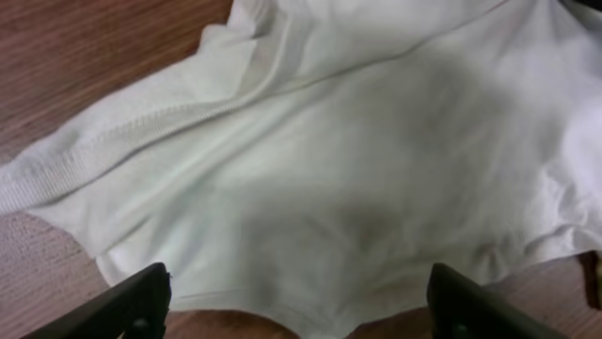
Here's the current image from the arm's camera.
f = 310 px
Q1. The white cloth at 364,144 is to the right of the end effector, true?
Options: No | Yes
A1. Yes

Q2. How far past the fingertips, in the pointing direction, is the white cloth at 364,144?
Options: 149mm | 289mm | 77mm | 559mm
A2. 77mm

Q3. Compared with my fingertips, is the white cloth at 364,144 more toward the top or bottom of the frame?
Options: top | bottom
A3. top

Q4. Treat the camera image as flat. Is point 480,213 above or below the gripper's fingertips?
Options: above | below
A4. above

